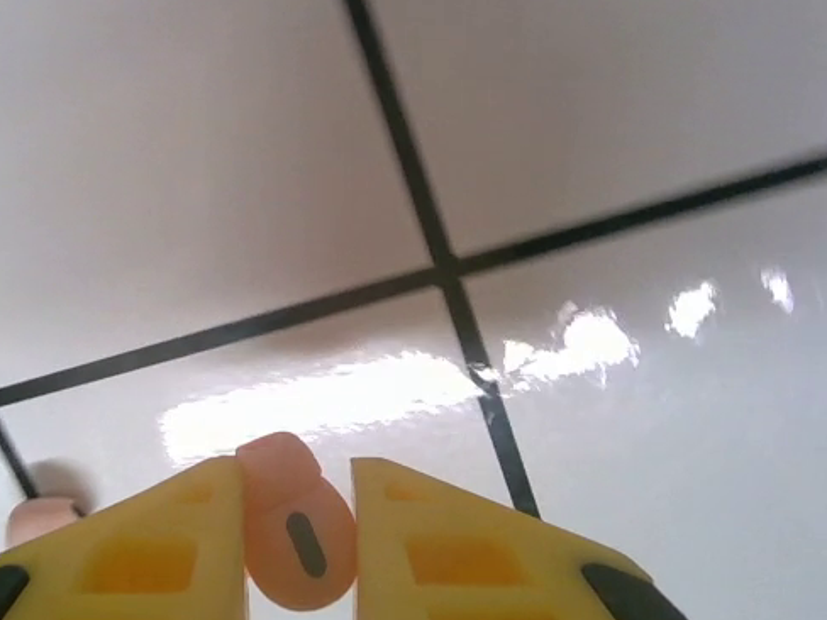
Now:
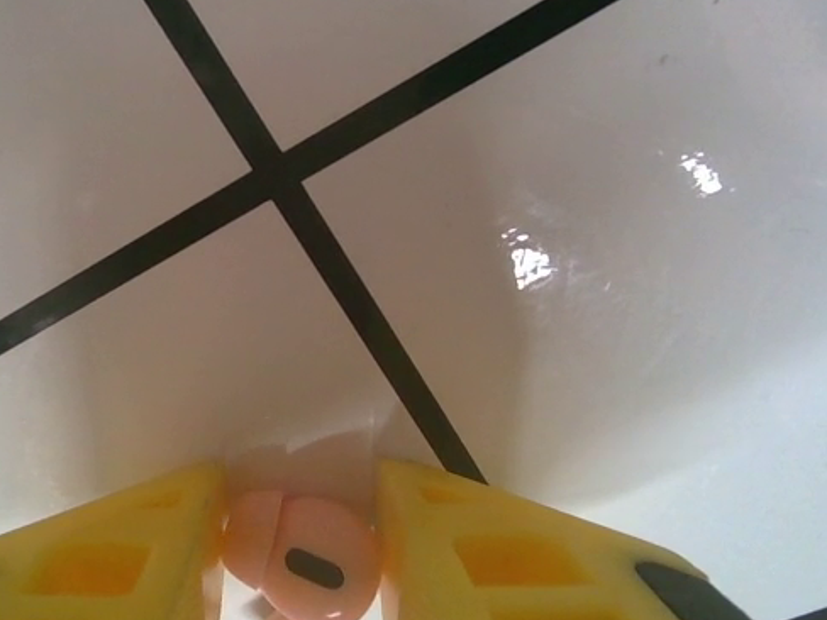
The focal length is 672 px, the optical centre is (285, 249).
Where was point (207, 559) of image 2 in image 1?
on the gripper
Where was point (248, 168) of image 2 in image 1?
[431, 264]
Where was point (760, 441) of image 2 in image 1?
[759, 543]
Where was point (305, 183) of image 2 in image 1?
[461, 279]
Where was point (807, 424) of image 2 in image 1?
[799, 539]
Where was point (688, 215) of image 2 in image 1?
[732, 364]
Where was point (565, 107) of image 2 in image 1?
[657, 271]
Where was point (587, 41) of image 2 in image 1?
[682, 232]
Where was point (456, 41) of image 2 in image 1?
[592, 213]
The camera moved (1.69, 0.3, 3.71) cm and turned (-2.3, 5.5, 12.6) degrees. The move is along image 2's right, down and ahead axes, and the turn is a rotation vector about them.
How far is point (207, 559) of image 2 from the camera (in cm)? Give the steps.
Match in image 1: it moves with the camera, so can't triangulate
Depth ~ 7.9 cm
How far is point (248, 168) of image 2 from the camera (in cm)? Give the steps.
Match in image 1: (431, 264)
Lens distortion: small
With the camera's turn undone = (431, 264) rotated by (2.3, -5.5, -12.6) degrees = (362, 212)
Disparity in x = 362 - 248 = 114 px
Pixels from centre = 362 - 285 = 77 px
Depth = (focal length * move right - pixels from centre * move ahead) / disparity = (672 * 1.69 - 77 * 3.71) / 114 = (1135.68 - 285.67) / 114 = 850.01 / 114 = 7.5 cm
